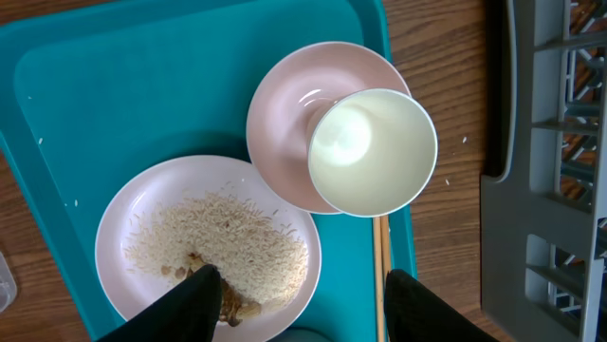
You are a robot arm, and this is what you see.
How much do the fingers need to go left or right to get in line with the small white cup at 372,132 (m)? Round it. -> Right: 0.05 m
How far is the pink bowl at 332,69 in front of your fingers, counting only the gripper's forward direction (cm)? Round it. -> 16 cm
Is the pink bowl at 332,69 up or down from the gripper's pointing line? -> Up
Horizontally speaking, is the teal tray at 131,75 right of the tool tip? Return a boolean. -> False
